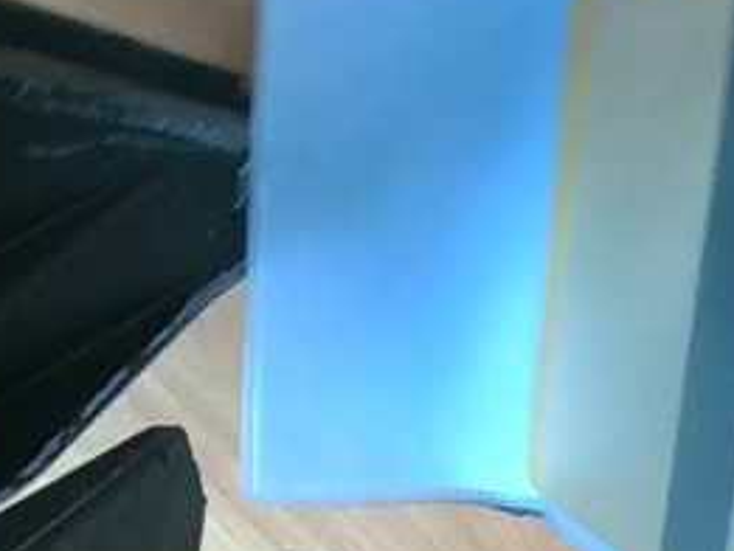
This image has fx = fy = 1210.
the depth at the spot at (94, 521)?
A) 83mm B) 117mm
B
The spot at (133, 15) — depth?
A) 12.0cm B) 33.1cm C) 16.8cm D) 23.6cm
D
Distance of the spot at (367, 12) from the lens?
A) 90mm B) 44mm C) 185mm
C
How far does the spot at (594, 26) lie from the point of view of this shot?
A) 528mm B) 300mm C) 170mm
C
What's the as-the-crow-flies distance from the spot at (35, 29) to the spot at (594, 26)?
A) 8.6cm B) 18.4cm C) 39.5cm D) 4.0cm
A
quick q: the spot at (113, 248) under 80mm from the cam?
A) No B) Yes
A
